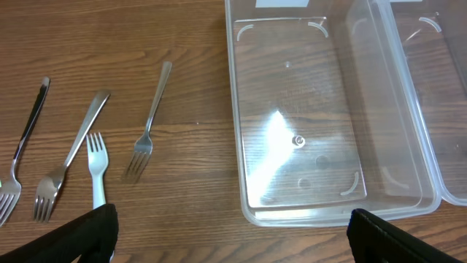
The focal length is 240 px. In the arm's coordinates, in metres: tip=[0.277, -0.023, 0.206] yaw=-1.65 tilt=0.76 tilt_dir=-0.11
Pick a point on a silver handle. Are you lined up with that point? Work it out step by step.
Silver handle: at (103, 94)
Going straight down, the gripper lands at: (227, 209)
Offset right in the image ≈ -0.181 m
Offset up in the image ≈ 0.154 m
Image right, in the arm's axes = (cos(yaw), sin(yaw)) = (cos(-1.65), sin(-1.65)) = (-0.079, -0.997)
Image up, in the arm's axes = (-sin(yaw), cos(yaw)) = (0.997, -0.079)
Move = offset right · image right + offset up · image up = -0.181 · (-0.079, -0.997) + 0.154 · (0.997, -0.079) = (0.168, 0.168) m
Target = tip + move = (0.277, -0.023) + (0.168, 0.168) = (0.445, 0.145) m
Distance to move = √(0.168² + 0.168²) = 0.238 m
Lined up (within 0.02 m)? 0.238 ≥ 0.02, so no
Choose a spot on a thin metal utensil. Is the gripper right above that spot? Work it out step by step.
Thin metal utensil: at (143, 145)
Going straight down, the gripper lands at: (227, 209)
Offset right in the image ≈ -0.115 m
Offset up in the image ≈ 0.081 m
Image right, in the arm's axes = (cos(yaw), sin(yaw)) = (cos(-1.65), sin(-1.65)) = (-0.079, -0.997)
Image up, in the arm's axes = (-sin(yaw), cos(yaw)) = (0.997, -0.079)
Move = offset right · image right + offset up · image up = -0.115 · (-0.079, -0.997) + 0.081 · (0.997, -0.079) = (0.090, 0.108) m
Target = tip + move = (0.277, -0.023) + (0.090, 0.108) = (0.367, 0.085) m
Distance to move = √(0.090² + 0.108²) = 0.141 m
Lined up (within 0.02 m)? 0.141 ≥ 0.02, so no
